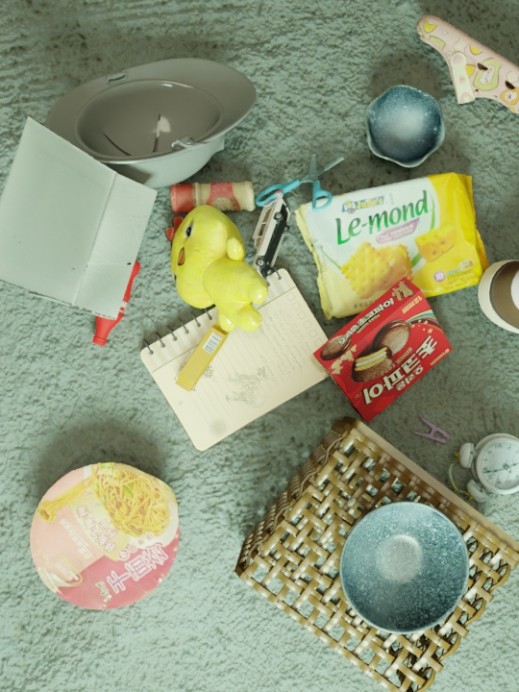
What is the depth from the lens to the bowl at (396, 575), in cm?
94.2
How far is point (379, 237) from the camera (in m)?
1.148
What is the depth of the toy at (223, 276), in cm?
111.3
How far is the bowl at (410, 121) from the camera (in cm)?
119.8
